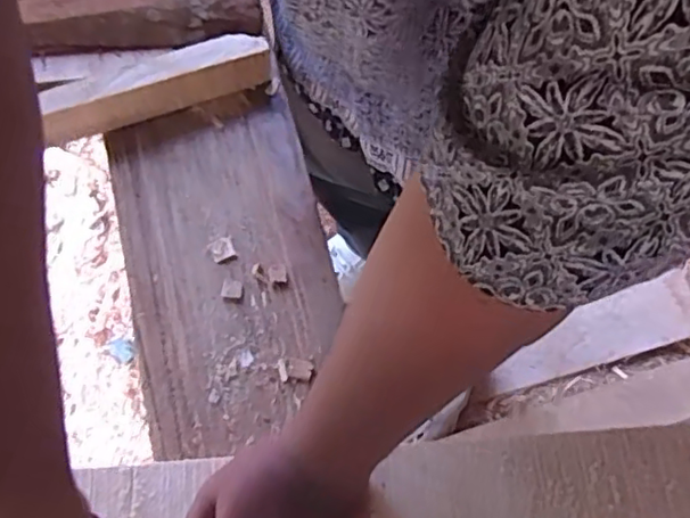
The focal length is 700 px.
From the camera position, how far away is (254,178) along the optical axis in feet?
1.902

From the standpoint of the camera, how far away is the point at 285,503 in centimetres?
39.4

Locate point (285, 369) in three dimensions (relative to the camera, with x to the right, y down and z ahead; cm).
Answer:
(-4.2, 8.3, 50.5)

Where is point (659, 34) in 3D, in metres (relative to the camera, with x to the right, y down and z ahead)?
(0.075, -0.052, 0.170)

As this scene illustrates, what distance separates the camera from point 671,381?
1.181 metres

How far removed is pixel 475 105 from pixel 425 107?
291 mm

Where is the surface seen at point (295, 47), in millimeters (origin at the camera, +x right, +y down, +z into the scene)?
(-40, -173, 611)

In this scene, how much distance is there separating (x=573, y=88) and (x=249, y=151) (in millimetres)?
426

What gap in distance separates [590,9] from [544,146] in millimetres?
39

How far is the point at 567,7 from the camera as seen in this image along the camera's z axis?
0.189m

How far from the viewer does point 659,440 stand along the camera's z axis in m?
0.477

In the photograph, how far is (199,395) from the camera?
49.6cm

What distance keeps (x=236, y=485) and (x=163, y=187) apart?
0.256m

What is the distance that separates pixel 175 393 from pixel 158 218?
14.1 centimetres

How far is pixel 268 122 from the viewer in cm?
60.5

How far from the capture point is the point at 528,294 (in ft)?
0.782

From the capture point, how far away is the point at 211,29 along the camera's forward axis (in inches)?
24.02

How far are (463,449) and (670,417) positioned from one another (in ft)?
2.745
